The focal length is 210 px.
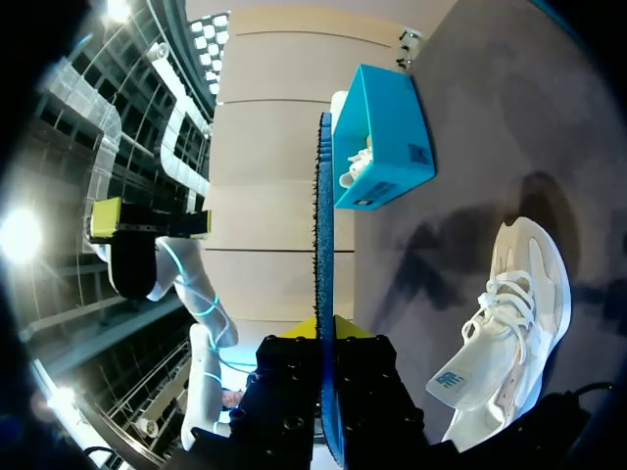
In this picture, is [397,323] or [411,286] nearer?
[411,286]

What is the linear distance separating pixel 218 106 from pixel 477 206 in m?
2.162

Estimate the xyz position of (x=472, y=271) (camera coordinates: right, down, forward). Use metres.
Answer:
(0.232, 0.049, 0.268)

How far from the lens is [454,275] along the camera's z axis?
313 millimetres

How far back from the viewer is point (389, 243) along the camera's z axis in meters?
0.579

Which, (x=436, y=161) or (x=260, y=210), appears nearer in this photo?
(x=436, y=161)

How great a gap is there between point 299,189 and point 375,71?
145.7cm

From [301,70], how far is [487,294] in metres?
2.170

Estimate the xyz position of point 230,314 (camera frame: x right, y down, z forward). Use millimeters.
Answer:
(-942, 722, 1766)

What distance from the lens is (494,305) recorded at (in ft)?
0.466

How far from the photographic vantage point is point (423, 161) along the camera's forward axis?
0.354m

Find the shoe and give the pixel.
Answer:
[509,313]

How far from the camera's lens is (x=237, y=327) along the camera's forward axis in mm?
1797

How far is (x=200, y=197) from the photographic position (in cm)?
640.9

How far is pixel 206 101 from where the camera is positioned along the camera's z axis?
15.503ft

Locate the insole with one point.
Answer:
(324, 245)

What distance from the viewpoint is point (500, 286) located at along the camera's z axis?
14.7cm

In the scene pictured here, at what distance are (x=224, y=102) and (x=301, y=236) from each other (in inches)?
60.03

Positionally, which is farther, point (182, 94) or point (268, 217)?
point (182, 94)
